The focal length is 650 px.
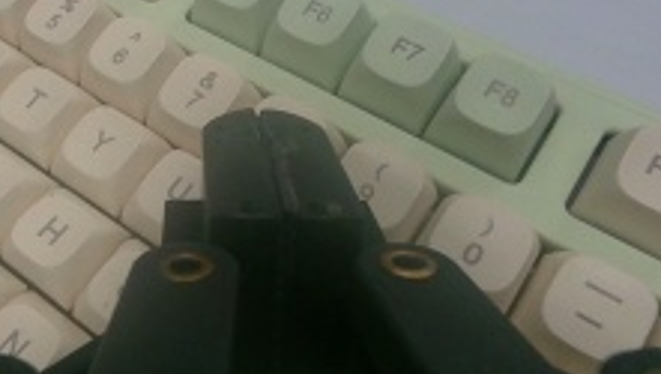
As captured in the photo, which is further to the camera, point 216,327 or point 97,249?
point 97,249

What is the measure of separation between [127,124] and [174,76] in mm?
13

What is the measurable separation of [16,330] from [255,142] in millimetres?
51

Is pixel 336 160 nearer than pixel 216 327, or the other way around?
pixel 216 327

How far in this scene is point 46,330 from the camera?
3.97 inches

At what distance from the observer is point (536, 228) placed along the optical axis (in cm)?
11.9

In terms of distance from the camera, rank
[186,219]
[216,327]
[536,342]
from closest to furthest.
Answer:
1. [216,327]
2. [186,219]
3. [536,342]

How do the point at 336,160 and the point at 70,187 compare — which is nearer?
the point at 336,160

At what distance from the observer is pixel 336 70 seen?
128mm

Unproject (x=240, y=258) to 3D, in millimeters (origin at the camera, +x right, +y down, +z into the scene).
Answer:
(-11, 9, 77)

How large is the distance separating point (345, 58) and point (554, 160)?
42 mm

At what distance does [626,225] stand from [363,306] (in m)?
0.063

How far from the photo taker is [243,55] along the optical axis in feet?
0.441

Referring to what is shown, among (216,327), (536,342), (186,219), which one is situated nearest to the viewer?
(216,327)

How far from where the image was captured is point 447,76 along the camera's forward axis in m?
0.124

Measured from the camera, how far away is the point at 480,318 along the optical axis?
0.068m

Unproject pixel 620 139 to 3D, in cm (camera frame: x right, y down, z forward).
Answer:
(4.8, -0.8, 12.0)

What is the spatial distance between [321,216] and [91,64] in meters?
0.073

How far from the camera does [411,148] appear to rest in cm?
12.5

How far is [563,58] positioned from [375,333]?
5.24 inches

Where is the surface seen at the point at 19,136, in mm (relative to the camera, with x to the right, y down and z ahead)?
(-61, -10, 120)

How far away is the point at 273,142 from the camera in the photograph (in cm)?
9.4

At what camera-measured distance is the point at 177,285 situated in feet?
0.221
